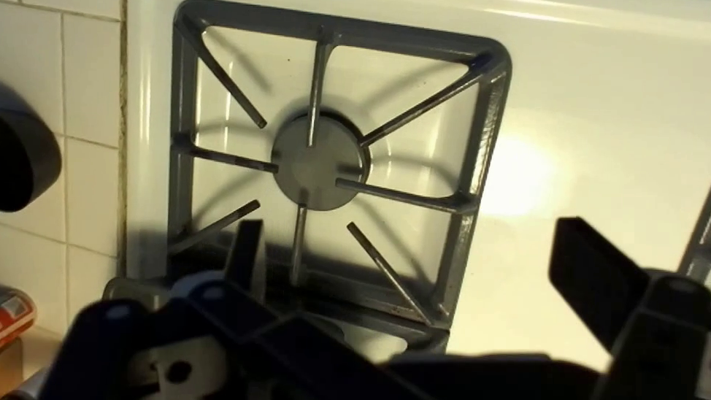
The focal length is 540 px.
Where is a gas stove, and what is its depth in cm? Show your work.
Location: (403, 99)
Opposite edges: (128, 119), (708, 186)
Span in pixels = √((708 - 128)² + (186 - 119)²) = 584 px
Actual span ≈ 45.0 cm
Distance = focal length × actual span / span in pixels = 540 × 45.0 / 584 = 41.6 cm
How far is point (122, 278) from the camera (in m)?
0.499
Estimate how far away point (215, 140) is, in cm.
47.5
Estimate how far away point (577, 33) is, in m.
0.358
